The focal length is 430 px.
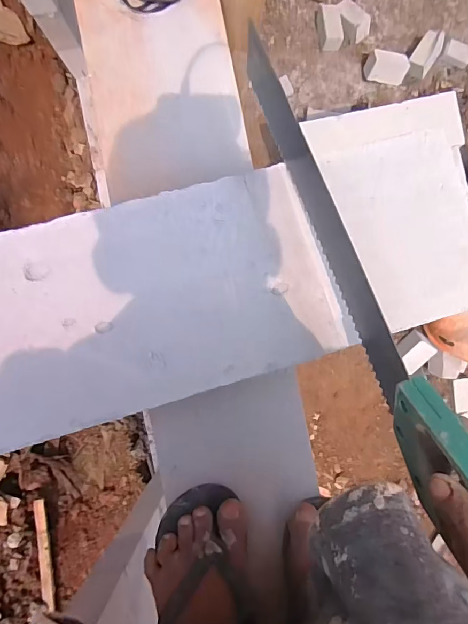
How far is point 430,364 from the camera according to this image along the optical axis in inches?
75.18

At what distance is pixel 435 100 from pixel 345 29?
2.908ft

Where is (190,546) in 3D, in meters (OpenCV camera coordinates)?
(-0.045, 0.252, 0.461)

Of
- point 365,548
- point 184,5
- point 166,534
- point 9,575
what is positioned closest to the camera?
point 365,548

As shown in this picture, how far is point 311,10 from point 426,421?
93.46 inches

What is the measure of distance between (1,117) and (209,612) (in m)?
2.09

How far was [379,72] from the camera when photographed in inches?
77.29

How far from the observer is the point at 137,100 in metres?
0.53

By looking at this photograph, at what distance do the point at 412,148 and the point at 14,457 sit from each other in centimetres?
187.8

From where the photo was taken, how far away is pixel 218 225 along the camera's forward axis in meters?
0.42

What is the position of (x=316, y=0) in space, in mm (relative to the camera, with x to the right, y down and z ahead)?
(407, -1522, 2060)

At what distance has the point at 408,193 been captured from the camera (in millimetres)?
444

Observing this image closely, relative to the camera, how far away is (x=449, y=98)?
138.7 centimetres

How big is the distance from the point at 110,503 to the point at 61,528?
21.4 cm

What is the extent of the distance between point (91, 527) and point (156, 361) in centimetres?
186.0

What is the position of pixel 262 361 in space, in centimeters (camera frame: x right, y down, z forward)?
(2.9, 4.9, 41.7)

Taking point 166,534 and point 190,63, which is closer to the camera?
point 166,534

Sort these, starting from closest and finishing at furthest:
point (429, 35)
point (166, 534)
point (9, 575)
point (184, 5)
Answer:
point (166, 534), point (184, 5), point (9, 575), point (429, 35)

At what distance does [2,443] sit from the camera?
0.40 m

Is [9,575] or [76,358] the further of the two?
[9,575]

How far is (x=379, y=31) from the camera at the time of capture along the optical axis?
206.5 cm

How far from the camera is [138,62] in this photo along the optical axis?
1.745 ft

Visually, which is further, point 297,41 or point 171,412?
point 297,41
